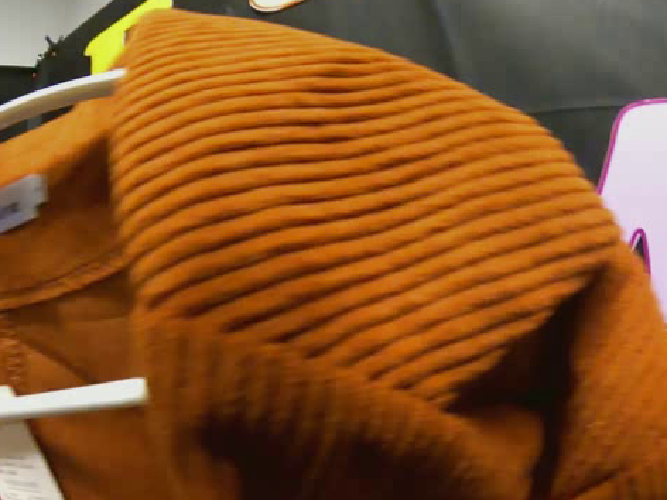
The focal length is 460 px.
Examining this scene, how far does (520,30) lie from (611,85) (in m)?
0.14

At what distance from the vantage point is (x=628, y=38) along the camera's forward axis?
0.41 meters

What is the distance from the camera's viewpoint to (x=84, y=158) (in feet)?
0.34

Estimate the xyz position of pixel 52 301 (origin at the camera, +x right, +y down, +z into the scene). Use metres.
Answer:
(-0.079, 0.011, 0.108)

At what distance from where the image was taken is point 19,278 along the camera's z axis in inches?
4.23

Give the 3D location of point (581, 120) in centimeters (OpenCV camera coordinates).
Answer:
(27.2, -18.4, 44.2)

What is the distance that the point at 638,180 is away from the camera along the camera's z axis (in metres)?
0.41

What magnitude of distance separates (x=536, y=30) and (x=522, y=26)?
19 mm

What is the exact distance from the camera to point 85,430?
102 millimetres

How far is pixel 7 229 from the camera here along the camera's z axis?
107 millimetres

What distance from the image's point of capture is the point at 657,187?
1.297 ft

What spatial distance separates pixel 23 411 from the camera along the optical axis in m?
0.10

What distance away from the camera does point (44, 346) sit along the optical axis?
109 mm

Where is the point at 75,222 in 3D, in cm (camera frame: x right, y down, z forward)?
(-6.9, -1.2, 10.7)
